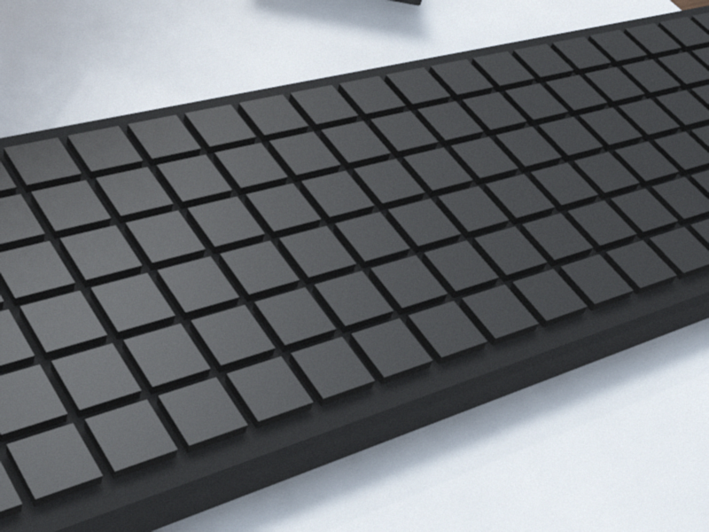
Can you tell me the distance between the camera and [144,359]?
0.315 m

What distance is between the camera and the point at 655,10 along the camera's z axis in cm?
54.1

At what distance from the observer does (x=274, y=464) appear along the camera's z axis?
12.15 inches

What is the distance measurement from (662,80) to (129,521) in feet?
0.895

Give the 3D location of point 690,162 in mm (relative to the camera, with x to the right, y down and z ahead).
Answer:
(114, -35, 435)

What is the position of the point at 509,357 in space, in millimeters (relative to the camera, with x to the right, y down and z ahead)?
(42, 25, 351)

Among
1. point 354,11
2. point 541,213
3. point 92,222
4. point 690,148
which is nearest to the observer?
point 92,222

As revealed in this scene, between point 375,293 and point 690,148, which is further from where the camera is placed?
point 690,148

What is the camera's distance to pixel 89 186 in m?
0.354

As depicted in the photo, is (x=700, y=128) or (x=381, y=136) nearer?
(x=381, y=136)

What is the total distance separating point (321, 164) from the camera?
1.265 ft

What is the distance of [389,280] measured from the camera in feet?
1.169

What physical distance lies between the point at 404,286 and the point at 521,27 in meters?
0.185

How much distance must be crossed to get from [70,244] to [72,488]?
7.7 centimetres

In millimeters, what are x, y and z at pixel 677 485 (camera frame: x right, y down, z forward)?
(89, 60, 351)

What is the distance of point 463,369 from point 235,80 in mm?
146

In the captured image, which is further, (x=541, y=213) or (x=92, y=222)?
(x=541, y=213)

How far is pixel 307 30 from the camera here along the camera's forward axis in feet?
1.528

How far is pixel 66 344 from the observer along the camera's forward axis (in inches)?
12.29

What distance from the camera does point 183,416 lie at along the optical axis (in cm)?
30.5

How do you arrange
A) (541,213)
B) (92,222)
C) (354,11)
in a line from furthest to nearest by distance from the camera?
(354,11)
(541,213)
(92,222)

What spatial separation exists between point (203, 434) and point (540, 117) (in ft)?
0.608

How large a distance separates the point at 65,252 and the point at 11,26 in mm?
122
